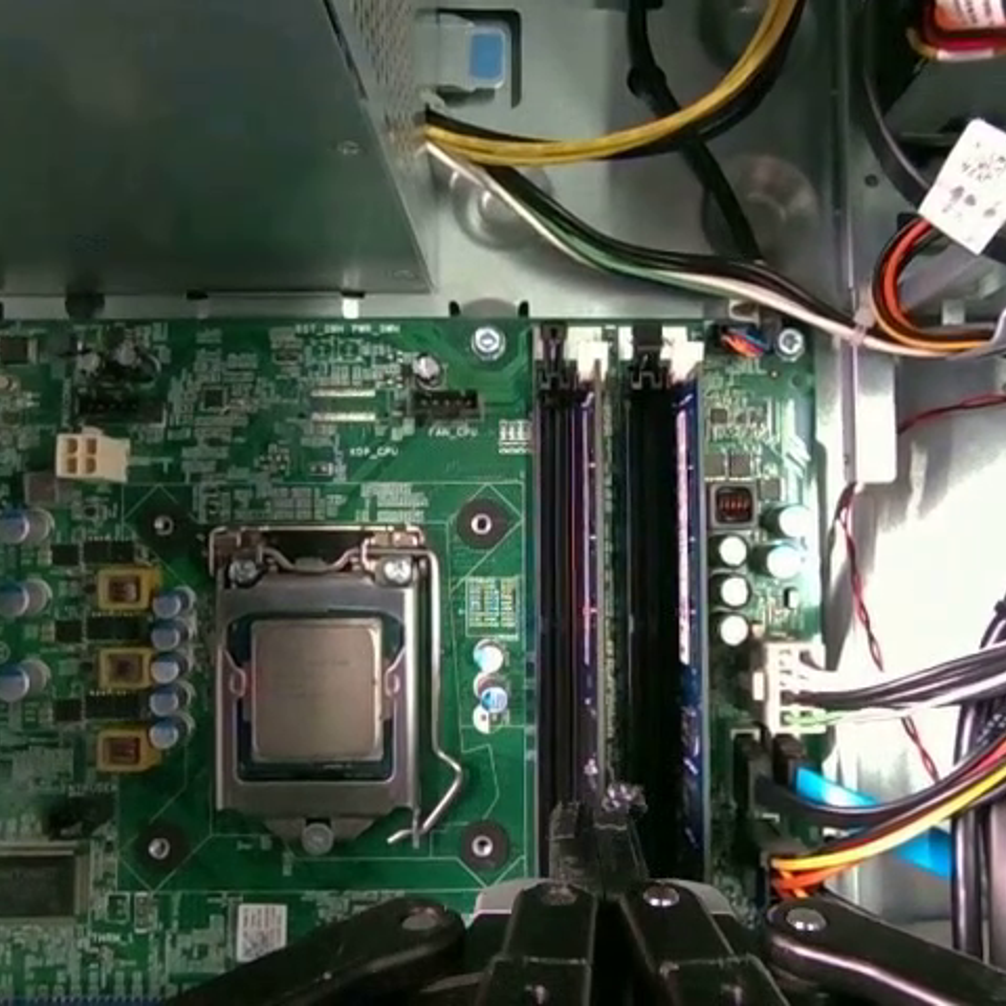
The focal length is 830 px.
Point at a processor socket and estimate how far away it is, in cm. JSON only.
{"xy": [315, 690], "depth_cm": 18.9}
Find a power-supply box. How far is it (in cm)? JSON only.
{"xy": [126, 149], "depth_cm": 13.4}
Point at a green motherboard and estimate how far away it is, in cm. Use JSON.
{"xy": [359, 418], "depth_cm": 19.8}
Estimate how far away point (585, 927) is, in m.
0.10
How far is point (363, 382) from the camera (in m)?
0.20
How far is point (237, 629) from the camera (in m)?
0.19
